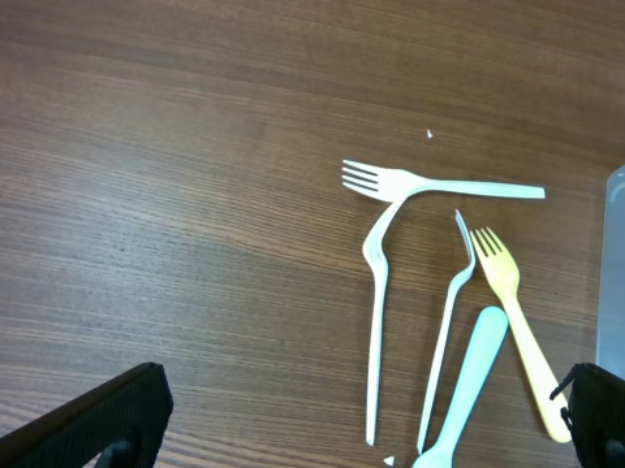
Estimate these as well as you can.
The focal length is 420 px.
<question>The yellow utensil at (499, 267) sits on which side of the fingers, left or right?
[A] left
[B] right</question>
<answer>B</answer>
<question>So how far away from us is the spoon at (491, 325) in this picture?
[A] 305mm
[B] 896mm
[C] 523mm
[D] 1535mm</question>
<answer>A</answer>
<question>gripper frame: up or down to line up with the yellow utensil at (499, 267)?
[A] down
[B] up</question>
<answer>A</answer>
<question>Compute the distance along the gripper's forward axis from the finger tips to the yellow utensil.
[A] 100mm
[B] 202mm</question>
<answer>B</answer>
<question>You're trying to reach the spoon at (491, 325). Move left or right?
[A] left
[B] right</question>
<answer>B</answer>
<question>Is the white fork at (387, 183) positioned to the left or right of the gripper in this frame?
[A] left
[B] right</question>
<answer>B</answer>
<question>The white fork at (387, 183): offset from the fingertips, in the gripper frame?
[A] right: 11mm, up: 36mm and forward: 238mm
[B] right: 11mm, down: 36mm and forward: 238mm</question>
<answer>B</answer>
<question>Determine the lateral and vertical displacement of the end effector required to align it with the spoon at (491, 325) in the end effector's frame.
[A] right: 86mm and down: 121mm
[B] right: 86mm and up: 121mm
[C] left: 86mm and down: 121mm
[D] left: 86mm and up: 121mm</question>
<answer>A</answer>
